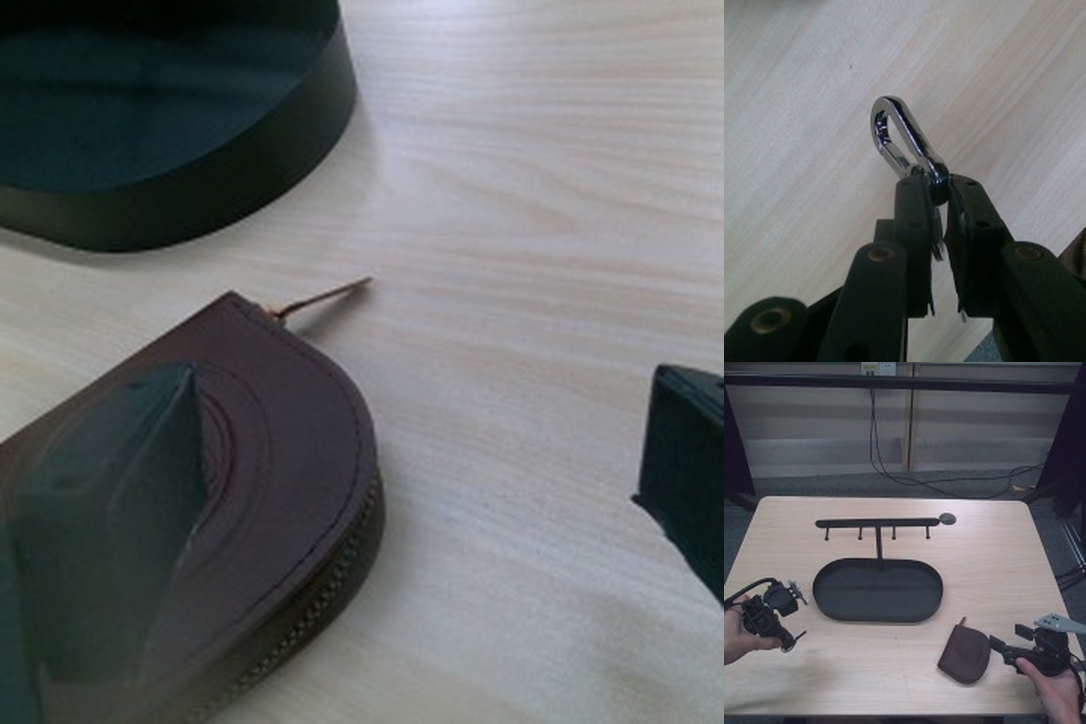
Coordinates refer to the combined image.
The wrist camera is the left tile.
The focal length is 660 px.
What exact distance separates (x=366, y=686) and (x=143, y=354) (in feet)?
0.326

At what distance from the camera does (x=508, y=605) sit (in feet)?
0.466

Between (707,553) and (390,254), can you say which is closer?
(707,553)

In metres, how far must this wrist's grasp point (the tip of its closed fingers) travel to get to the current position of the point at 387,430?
0.063

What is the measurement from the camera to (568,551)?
146 millimetres

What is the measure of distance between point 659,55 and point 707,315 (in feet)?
0.402

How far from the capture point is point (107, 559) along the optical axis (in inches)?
2.61

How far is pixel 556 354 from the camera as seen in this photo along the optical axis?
175 mm

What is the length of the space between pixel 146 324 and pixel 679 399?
174 millimetres

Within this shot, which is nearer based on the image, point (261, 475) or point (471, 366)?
point (261, 475)

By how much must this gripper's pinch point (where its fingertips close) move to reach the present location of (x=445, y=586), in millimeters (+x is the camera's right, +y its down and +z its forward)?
(9, 44, 35)

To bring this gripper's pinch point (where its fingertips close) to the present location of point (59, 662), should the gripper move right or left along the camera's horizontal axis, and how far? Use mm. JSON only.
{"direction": "left", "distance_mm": 41}

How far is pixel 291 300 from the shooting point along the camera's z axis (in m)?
0.210

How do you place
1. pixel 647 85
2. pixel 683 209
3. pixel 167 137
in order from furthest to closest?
pixel 167 137 → pixel 647 85 → pixel 683 209

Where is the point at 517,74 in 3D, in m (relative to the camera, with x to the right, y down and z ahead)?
(0.060, -0.111, 0.252)

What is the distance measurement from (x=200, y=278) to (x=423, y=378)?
90 millimetres

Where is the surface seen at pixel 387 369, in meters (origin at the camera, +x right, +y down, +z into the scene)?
(0.007, 0.002, 0.185)

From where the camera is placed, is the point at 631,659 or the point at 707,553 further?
the point at 631,659

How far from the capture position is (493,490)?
0.158m

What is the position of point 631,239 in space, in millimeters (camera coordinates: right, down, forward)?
(80, -36, 192)

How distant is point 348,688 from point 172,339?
3.79 inches

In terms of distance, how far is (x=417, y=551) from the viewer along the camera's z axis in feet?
0.504

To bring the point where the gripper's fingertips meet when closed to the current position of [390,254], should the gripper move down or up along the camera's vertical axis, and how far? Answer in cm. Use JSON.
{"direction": "up", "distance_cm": 4.1}

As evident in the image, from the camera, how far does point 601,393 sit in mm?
166

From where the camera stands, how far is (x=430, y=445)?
169mm

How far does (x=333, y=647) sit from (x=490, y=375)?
7.9 cm

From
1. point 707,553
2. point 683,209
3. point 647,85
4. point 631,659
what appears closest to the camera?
point 707,553
